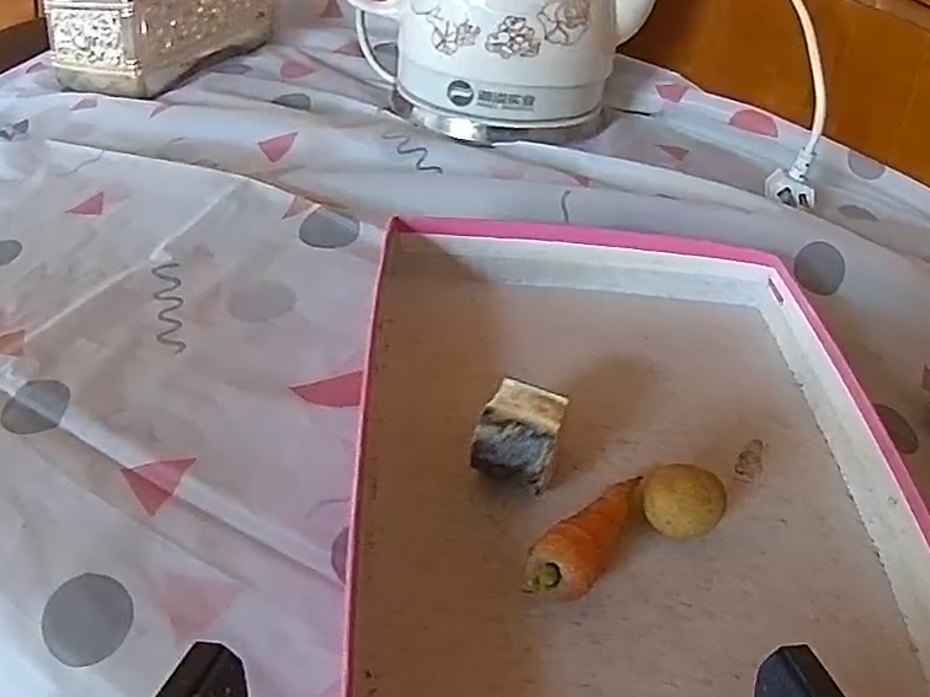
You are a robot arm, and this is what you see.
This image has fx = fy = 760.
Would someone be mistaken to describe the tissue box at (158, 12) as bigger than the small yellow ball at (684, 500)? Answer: no
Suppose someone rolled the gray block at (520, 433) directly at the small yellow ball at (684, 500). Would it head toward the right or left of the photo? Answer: right
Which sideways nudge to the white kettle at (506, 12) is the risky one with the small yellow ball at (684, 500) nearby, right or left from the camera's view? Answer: right
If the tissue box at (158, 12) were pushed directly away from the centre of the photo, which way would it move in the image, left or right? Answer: left
